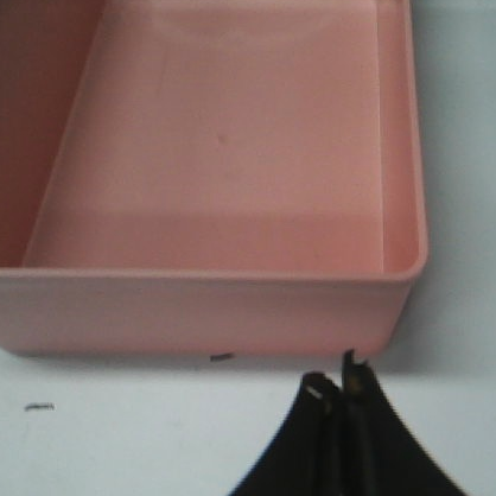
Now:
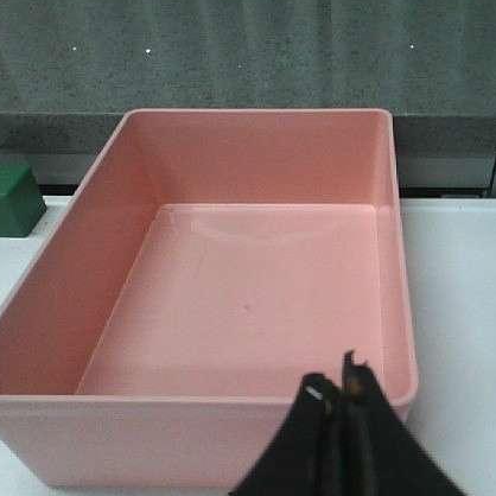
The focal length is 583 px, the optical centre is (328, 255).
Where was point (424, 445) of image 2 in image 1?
[427, 303]
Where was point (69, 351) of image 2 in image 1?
[10, 200]
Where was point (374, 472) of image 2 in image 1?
on the gripper
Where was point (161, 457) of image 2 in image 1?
[129, 332]
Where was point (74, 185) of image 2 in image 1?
out of view
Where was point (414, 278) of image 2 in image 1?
[423, 99]
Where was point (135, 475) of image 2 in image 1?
[104, 345]
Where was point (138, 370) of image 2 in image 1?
[98, 218]
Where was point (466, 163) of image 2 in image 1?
out of view
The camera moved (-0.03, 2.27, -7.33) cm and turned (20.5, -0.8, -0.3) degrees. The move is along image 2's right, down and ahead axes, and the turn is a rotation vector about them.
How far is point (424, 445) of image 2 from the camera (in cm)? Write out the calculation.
Same point in image 1: (427, 303)
Lens distortion: small
Corrected for the turn = (427, 303) rotated by (-20.5, 0.8, 0.3) degrees = (445, 531)
Parallax in y = 531 - 445 = 86 px
Pixels from centre = 531 - 255 = 276 px
Depth = (focal length · move down - pixels from centre · move ahead) / parallax = (583 · 2.27 - 276 · (-7.33)) / 86 = (1323.41 - (-2023.08)) / 86 = 3346.49 / 86 = 38.9 cm
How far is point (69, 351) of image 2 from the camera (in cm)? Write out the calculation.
Same point in image 1: (10, 200)
Lens distortion: small
Corrected for the turn = (10, 200) rotated by (-20.5, 0.8, 0.3) degrees = (11, 410)
Parallax in y = 410 - 351 = 59 px
Pixels from centre = 410 - 255 = 155 px
Depth = (focal length · move down - pixels from centre · move ahead) / parallax = (583 · 2.27 - 155 · (-7.33)) / 59 = (1323.41 - (-1136.15)) / 59 = 2459.56 / 59 = 41.7 cm
